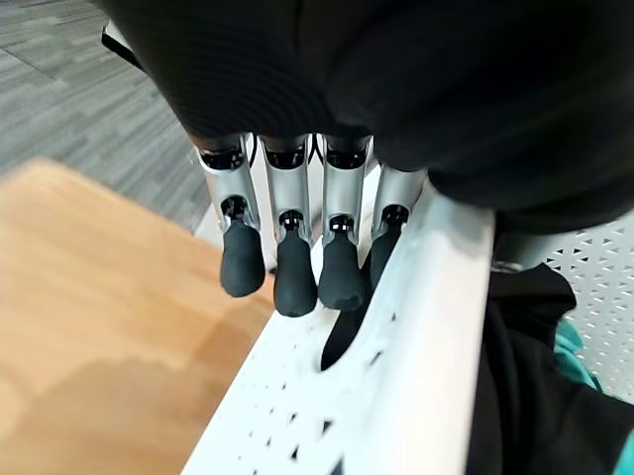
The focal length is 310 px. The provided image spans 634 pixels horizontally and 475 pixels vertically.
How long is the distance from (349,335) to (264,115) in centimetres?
7.3

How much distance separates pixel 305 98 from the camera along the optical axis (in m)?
0.067

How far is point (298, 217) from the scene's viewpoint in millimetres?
136

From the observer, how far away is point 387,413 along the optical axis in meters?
0.059

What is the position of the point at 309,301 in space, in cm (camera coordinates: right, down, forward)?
(-0.5, 1.7, 11.2)

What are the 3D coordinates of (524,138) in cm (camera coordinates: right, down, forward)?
(3.4, -2.0, 5.2)

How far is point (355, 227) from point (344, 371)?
0.219 ft

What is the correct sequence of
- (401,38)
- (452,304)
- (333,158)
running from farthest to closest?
(333,158) → (452,304) → (401,38)

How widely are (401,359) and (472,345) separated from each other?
1.6cm

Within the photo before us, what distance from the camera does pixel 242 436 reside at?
13.7 centimetres

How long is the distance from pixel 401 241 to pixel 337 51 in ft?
0.174

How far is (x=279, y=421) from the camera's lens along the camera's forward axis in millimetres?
108

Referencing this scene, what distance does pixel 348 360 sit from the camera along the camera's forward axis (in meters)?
0.086

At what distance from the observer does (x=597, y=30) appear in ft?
0.128

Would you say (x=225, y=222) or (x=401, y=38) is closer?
(x=401, y=38)

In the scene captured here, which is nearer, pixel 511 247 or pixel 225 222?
pixel 511 247

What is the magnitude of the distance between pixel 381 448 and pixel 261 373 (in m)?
0.123

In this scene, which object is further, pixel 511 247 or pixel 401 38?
pixel 511 247

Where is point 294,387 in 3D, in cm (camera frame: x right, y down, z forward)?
(-1.1, 4.9, 11.4)

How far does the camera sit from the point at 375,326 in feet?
0.263

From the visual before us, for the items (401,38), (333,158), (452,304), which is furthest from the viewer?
(333,158)

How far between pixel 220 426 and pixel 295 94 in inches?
6.73

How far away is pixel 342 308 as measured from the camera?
104 millimetres
